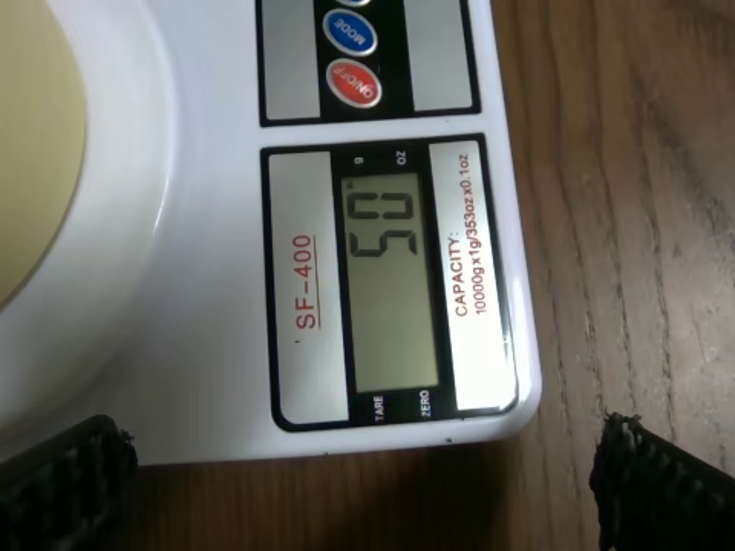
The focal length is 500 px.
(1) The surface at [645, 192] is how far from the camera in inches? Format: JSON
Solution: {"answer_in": 5.2}
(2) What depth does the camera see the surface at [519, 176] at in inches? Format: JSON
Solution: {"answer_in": 5.4}
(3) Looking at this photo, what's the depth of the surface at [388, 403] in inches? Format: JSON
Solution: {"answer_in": 4.4}
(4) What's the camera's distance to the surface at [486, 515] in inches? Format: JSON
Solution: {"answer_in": 4.8}
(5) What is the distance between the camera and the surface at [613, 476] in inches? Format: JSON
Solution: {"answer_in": 3.7}
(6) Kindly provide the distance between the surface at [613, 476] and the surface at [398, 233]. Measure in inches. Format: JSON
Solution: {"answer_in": 2.7}
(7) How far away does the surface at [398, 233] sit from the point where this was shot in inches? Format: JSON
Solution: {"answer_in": 4.7}
